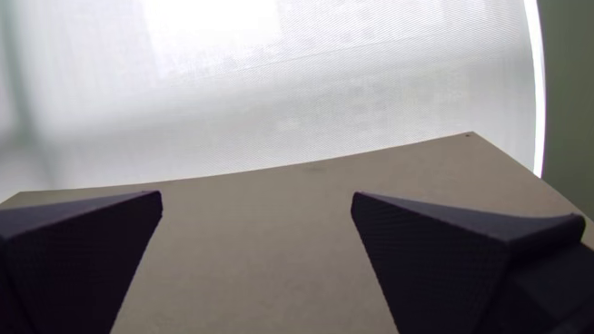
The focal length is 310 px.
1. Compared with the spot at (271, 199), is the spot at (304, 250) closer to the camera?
yes
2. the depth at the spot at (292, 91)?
That's 616 mm.
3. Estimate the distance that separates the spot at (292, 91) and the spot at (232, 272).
Around 405 mm.
